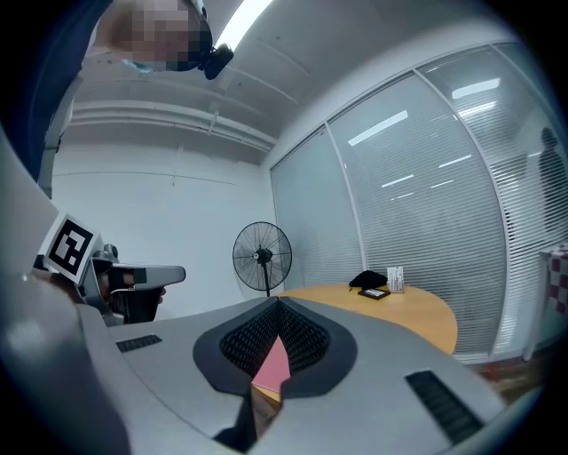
Input: Pixel (266, 177) and pixel (236, 234): which is further from the camera?
Output: pixel (266, 177)
Input: Does pixel (327, 108) sit beyond the 200 cm mark from the camera? (yes/no)
Output: No
Input: Checking: how far is pixel (349, 262) from my camera right now, in centimetres? No need to be exact. Number only.
Output: 103
Input: Say whether pixel (181, 291) sits closer to the lens than pixel (215, 196) does. (yes/no)
Output: Yes
Input: Let me know the depth of pixel (168, 201). (in centimetres) No need to be exact. Number only.
Output: 120
Input: What's the length of the vector from pixel (327, 108) to pixel (349, 262), in centimetres? No need to be exact. Number only.
Output: 159
